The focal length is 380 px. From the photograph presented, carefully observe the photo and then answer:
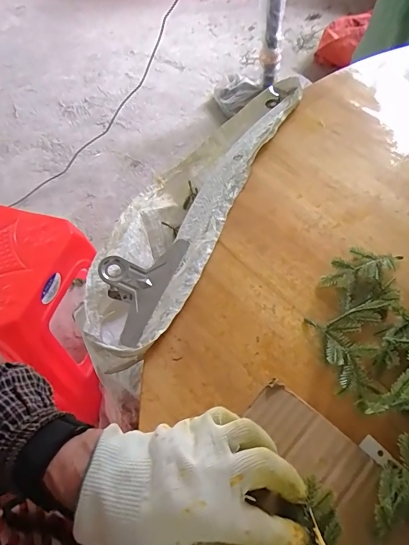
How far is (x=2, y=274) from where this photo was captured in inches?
29.22

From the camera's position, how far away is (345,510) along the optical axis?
0.26 meters

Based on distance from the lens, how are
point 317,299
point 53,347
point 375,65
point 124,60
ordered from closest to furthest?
point 317,299 < point 375,65 < point 53,347 < point 124,60

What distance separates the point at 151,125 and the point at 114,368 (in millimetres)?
1588

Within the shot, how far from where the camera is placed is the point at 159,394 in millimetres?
316

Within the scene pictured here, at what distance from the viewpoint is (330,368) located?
0.33 meters

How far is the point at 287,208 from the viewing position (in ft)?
1.39

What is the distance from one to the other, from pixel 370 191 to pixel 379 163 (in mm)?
57

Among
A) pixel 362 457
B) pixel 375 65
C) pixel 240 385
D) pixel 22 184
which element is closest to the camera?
pixel 362 457

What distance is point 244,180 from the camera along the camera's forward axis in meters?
0.45

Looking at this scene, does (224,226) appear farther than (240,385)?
Yes

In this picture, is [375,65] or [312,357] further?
[375,65]

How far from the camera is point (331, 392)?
1.037ft

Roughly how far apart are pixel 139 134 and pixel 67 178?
415mm

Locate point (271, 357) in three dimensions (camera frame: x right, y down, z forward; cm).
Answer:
(6.0, 7.5, 33.3)

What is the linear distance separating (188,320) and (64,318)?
905 millimetres

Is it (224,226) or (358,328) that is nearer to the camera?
(358,328)

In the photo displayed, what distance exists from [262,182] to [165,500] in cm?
33.7

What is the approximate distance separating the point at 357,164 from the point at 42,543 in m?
0.53

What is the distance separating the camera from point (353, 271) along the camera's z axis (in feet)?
1.17

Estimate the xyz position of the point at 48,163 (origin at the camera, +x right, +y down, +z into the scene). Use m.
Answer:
(-0.657, -0.458, 1.582)

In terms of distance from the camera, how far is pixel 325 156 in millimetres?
474

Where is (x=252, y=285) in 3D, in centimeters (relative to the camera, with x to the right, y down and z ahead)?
(4.8, 1.3, 37.4)
